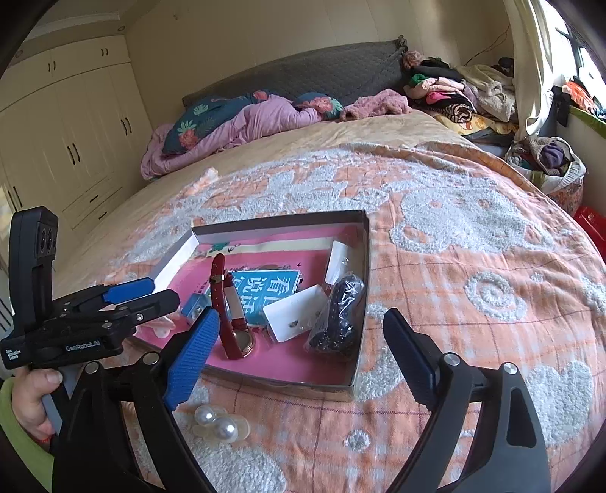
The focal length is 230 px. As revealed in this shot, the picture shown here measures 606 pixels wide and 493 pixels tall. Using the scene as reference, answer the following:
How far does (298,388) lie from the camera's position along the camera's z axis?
0.472 feet

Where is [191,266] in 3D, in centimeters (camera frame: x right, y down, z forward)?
(-18.0, 2.9, 35.2)

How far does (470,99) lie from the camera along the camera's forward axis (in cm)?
92.3

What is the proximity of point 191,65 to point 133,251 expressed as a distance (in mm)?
2389

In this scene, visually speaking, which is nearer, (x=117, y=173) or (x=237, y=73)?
(x=237, y=73)

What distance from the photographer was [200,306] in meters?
0.22

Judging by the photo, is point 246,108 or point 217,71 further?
point 217,71

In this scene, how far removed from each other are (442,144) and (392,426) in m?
0.65

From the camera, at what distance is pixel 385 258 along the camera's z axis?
262 mm

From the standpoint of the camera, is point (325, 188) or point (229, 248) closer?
point (229, 248)

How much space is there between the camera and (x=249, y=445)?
137 millimetres

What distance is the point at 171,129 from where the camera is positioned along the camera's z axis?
1.25 meters

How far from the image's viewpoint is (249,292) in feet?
0.88

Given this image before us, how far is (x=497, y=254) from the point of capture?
0.686 ft

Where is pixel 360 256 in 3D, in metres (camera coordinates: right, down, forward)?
(0.069, 0.008, 0.267)

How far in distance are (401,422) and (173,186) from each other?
119.3 centimetres

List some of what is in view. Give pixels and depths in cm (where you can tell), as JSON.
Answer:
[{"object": "pink quilt", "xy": [246, 121], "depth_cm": 128.7}, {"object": "white earring card", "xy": [293, 319], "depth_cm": 21.3}, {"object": "blue wrapped cube", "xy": [195, 303], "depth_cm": 21.6}, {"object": "maroon-strapped watch", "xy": [231, 319]}, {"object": "clear bag", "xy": [339, 313]}, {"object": "shallow box", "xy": [362, 266]}]

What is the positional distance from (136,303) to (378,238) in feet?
0.92
